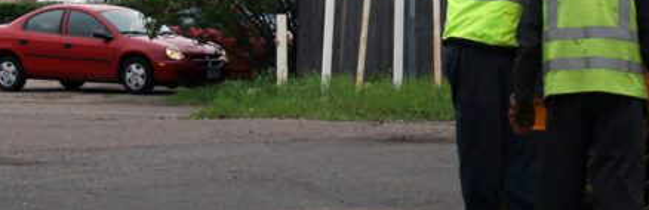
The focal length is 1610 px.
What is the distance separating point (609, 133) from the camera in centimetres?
648

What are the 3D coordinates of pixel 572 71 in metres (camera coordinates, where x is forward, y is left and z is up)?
(6.51, -1.01, 0.13)

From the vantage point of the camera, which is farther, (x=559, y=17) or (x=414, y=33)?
(x=414, y=33)

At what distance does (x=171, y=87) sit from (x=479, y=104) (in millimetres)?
14779

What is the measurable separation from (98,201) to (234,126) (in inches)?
212

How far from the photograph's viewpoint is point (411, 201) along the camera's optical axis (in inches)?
385

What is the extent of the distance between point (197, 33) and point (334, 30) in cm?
222

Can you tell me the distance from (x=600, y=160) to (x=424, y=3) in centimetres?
1249

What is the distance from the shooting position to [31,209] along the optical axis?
9.41 metres

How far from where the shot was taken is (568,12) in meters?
6.56

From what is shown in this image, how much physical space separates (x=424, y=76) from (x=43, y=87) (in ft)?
25.0

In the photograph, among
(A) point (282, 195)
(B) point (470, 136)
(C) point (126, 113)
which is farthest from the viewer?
(C) point (126, 113)

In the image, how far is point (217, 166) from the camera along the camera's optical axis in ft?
37.9

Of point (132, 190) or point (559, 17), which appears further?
point (132, 190)

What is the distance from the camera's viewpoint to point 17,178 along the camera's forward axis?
11.0 metres

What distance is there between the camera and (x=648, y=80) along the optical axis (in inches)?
274

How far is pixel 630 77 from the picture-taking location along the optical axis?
6449 millimetres

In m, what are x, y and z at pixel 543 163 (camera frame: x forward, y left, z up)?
(6.70, -0.91, -0.24)

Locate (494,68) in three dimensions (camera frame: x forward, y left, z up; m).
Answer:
(7.54, -0.80, 0.17)

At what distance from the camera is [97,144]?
13453 millimetres

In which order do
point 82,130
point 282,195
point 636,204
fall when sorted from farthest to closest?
point 82,130 → point 282,195 → point 636,204

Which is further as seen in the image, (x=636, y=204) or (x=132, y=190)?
(x=132, y=190)

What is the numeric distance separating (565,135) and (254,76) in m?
13.5
